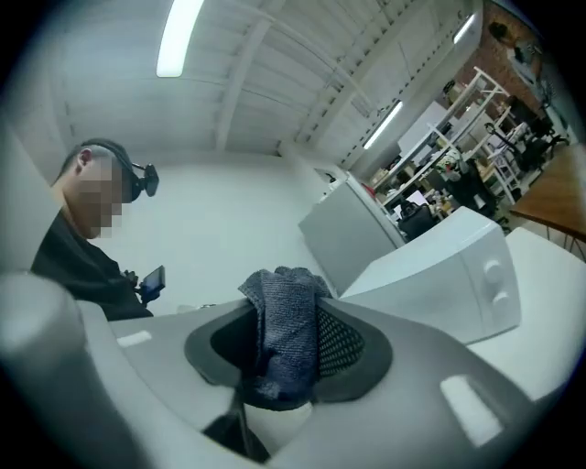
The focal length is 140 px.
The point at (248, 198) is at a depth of 112 centimetres.
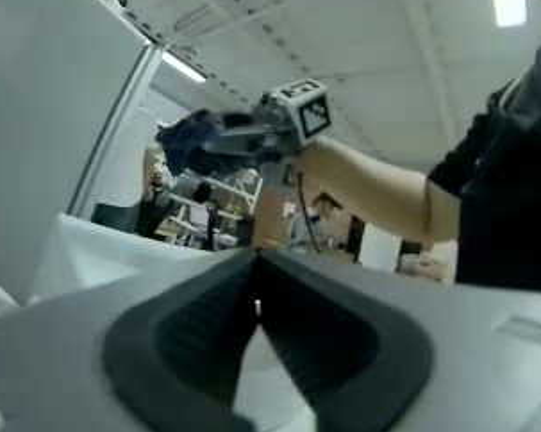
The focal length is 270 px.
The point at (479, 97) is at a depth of 222 centimetres.
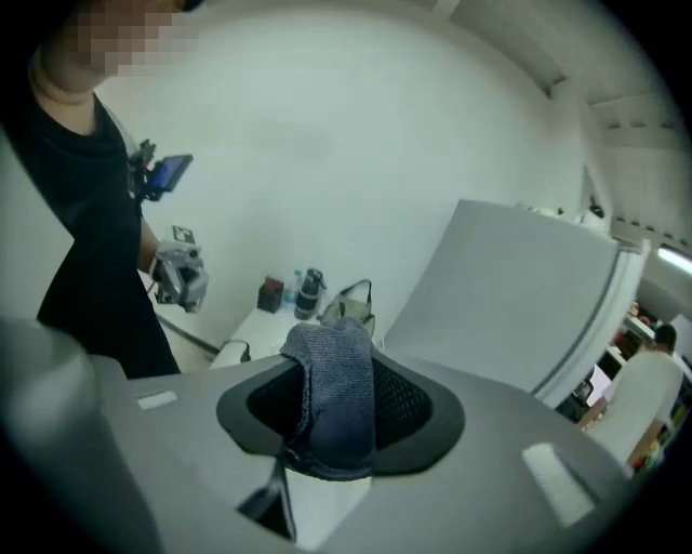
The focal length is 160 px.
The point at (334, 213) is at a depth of 58 centimetres.
